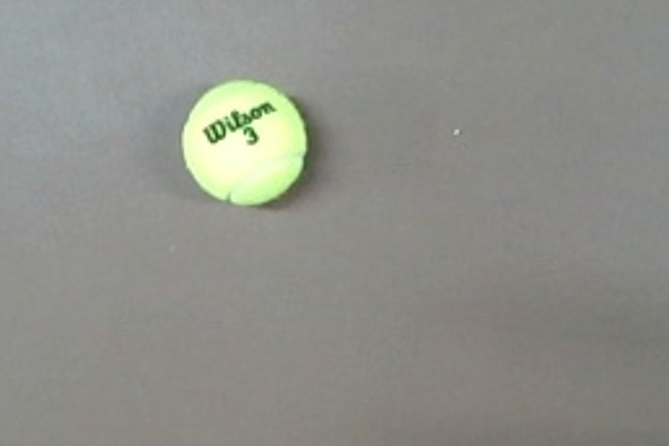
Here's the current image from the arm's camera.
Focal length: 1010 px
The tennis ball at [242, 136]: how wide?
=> roughly 68 mm
